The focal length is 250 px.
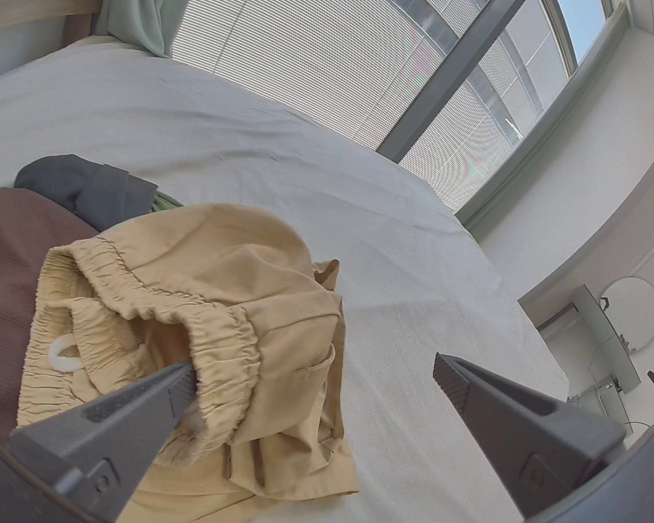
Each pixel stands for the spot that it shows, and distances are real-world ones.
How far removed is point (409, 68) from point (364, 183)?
92.1cm

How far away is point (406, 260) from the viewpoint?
55.6cm

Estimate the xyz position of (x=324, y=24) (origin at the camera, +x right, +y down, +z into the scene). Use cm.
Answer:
(0.2, -102.2, 78.5)

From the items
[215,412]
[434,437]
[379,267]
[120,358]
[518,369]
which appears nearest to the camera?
[215,412]

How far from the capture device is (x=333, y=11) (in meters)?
0.75

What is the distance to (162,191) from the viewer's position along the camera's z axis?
272mm

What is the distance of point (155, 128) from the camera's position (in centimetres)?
33.3

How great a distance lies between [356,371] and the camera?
289mm

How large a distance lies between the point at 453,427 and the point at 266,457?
303 millimetres

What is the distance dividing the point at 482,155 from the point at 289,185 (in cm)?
180.7

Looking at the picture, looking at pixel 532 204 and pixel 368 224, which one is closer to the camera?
pixel 368 224

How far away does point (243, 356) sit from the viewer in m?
0.10

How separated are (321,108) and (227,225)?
3.883ft

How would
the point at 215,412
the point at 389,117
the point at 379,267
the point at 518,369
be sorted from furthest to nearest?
the point at 389,117 → the point at 518,369 → the point at 379,267 → the point at 215,412

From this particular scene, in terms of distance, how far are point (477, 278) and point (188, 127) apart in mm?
970

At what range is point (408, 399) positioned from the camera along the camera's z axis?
30.3cm

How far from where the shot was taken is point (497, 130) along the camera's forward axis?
4.728ft

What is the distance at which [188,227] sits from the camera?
0.19 metres

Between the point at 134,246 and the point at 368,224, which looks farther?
the point at 368,224

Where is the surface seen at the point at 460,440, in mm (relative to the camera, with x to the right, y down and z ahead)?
(198, 268, 298)

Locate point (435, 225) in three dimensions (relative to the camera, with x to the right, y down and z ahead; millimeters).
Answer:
(427, -135, 924)

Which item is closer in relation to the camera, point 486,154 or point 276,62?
point 276,62

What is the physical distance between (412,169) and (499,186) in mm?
867
